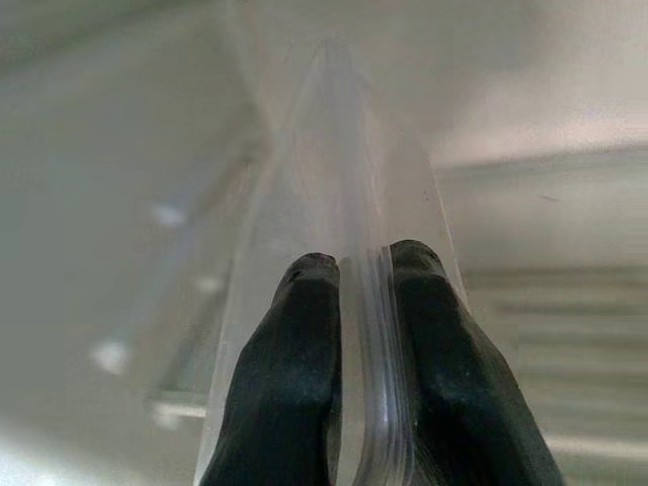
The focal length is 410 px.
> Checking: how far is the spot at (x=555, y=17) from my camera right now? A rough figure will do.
26 cm
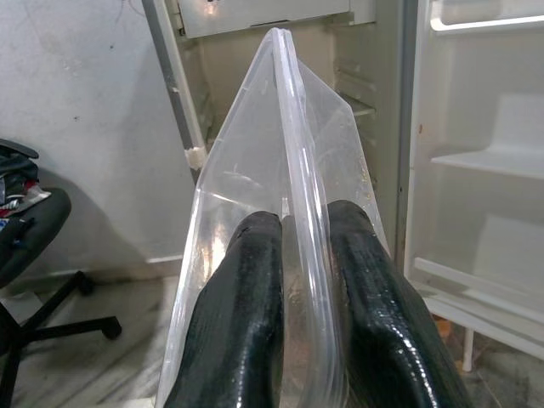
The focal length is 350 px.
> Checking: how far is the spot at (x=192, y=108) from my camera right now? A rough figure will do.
61 cm
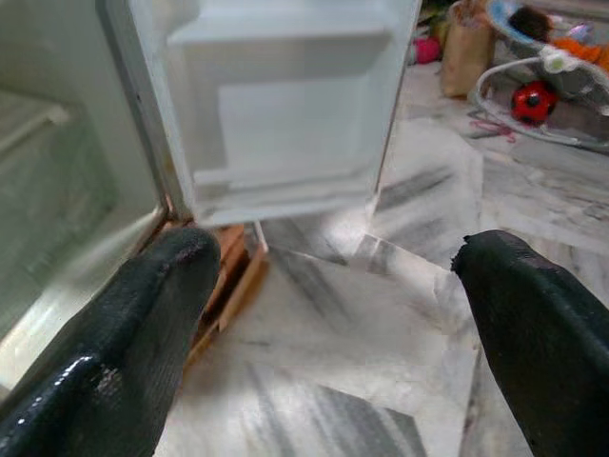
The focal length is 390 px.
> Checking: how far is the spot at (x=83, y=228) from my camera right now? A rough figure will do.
71 cm
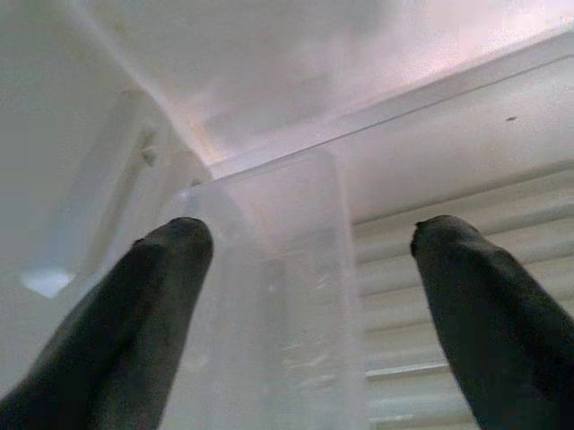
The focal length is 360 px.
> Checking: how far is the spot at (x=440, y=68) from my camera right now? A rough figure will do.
23 cm
